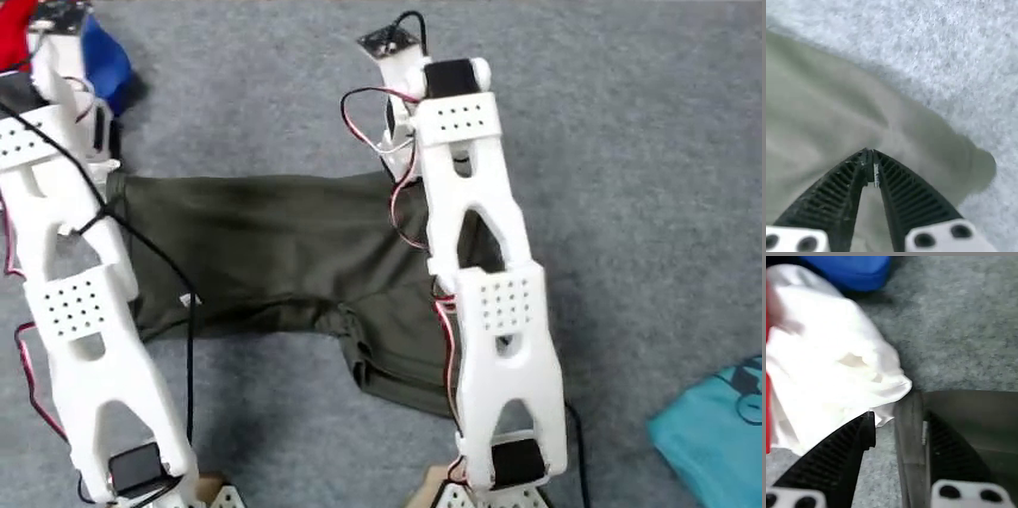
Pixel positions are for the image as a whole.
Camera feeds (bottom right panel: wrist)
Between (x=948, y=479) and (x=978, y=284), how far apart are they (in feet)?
0.483

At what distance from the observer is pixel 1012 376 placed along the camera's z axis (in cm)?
18.2

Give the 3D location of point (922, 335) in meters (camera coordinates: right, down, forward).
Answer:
(0.023, -0.036, 0.183)

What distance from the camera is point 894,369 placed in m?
0.167

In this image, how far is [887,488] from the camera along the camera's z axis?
0.677ft

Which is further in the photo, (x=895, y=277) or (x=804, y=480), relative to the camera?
(x=895, y=277)

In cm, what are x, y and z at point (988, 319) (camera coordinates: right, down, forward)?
(7.1, -4.6, 17.8)

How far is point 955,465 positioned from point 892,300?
0.133m

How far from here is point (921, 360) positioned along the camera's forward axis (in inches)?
7.32

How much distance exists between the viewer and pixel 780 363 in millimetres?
183

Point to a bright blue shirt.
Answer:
[847,269]

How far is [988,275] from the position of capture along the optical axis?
0.174m

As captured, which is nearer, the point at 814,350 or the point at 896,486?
the point at 814,350

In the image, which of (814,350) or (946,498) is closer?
(946,498)

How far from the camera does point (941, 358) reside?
18.4cm

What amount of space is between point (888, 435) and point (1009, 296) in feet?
0.459

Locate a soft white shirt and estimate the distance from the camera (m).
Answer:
(826,360), 0.172 m

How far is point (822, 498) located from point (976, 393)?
0.144 meters

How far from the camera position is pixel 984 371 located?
184 millimetres
